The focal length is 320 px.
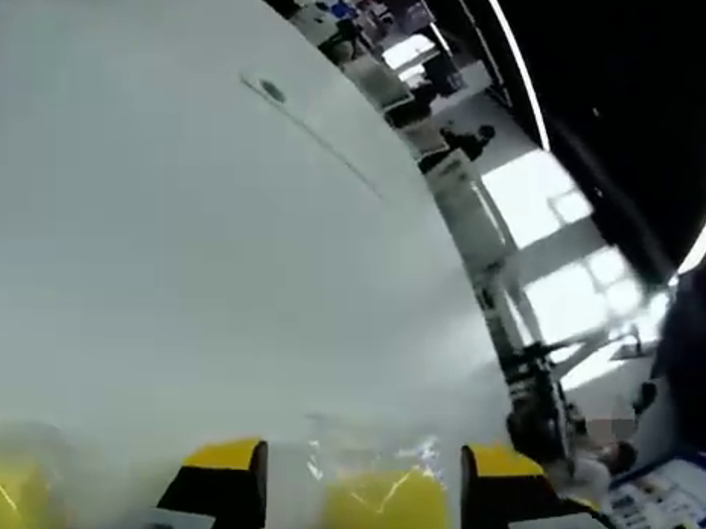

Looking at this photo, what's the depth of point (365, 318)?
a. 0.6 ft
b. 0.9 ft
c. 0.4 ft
b.
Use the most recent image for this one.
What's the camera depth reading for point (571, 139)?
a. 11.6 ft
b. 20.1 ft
a.
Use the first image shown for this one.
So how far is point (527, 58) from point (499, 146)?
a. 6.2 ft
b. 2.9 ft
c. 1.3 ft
a.
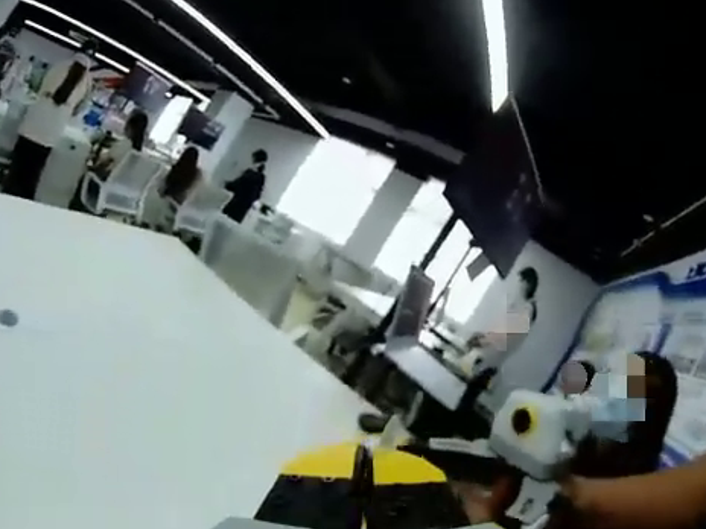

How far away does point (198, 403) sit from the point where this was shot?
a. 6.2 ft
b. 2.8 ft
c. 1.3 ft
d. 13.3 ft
c.
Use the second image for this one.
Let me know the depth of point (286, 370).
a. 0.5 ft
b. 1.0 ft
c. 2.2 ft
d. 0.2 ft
c.
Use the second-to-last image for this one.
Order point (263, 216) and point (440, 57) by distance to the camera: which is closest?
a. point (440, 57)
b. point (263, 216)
b.
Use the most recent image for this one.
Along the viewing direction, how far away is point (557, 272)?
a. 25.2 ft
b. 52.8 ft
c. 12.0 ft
c.
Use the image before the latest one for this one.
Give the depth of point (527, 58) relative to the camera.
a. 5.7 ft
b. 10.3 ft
b.
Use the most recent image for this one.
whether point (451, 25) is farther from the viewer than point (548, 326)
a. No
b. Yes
a.
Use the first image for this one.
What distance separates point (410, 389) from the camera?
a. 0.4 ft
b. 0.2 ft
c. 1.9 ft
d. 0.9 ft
d.
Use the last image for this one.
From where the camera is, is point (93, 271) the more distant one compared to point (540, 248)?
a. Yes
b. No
b.
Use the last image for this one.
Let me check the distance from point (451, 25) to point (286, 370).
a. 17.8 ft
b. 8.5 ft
b.
